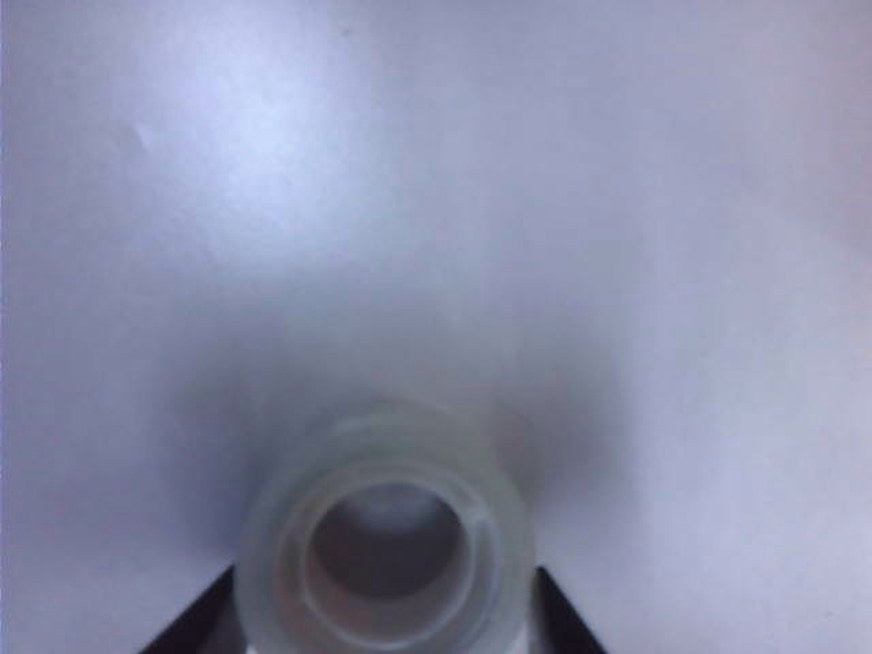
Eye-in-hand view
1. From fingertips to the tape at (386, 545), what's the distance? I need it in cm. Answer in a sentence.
The gap from the gripper tips to the tape at (386, 545) is around 1.3 centimeters.
